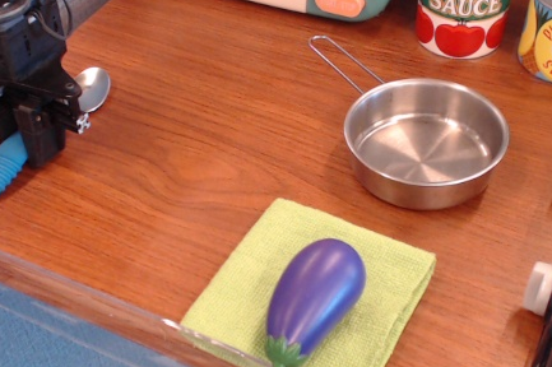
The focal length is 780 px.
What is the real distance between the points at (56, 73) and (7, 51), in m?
0.032
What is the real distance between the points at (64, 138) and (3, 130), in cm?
3.9
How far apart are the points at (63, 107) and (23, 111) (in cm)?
2.3
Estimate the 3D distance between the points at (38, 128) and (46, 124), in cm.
0.6
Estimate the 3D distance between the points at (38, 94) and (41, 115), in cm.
1.2
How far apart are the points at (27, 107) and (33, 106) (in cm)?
0.4
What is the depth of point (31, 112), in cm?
45.9
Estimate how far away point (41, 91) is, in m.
0.450
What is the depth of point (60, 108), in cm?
46.7
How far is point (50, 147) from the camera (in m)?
0.495
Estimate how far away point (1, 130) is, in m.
0.495
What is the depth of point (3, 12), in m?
0.428
